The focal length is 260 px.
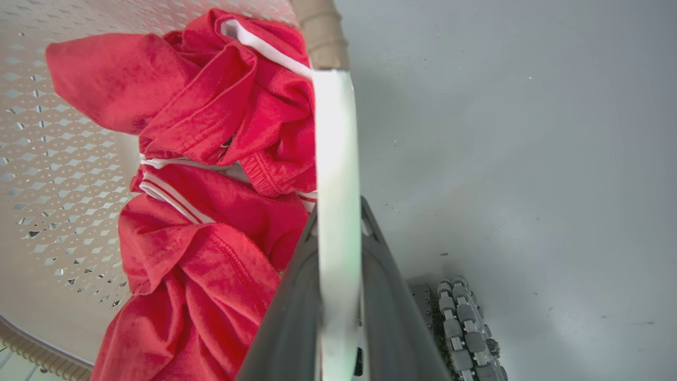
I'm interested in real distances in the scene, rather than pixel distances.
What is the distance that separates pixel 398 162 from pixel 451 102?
0.364 ft

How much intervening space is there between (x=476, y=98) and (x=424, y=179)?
0.13 metres

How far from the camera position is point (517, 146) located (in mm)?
361

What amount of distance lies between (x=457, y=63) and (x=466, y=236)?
0.26 m

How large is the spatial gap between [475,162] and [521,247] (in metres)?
0.15

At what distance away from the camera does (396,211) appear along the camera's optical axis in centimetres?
42.3

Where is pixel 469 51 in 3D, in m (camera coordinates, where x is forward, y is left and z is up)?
(0.344, -0.180, 0.179)

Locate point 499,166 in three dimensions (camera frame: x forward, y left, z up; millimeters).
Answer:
(373, -237, 26)

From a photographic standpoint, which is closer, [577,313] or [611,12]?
[611,12]

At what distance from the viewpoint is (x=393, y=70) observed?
0.37 m

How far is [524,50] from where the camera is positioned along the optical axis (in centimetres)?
33.2

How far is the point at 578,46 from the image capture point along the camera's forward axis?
317mm

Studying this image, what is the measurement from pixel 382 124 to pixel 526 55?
205 mm

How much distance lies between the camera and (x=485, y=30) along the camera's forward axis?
33.5 centimetres

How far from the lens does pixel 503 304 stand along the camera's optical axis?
1.380ft

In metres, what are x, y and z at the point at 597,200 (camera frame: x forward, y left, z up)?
(0.352, -0.369, -0.023)

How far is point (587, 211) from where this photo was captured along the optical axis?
14.07 inches

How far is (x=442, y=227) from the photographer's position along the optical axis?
41.4 centimetres

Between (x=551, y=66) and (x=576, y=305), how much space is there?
362 millimetres
